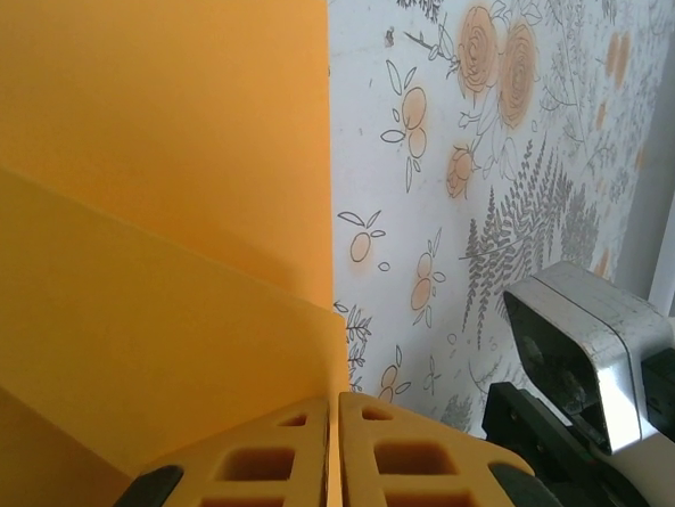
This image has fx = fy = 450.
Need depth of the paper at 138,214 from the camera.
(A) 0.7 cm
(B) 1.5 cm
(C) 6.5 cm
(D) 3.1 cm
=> C
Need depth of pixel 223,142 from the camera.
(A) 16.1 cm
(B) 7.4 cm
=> B
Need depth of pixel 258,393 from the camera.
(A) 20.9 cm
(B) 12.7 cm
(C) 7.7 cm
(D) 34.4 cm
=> C
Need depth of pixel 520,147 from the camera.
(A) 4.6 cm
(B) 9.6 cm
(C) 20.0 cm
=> C
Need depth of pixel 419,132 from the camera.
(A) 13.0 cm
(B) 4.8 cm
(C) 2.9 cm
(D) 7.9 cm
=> A
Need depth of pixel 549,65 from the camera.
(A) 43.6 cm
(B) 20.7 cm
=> B
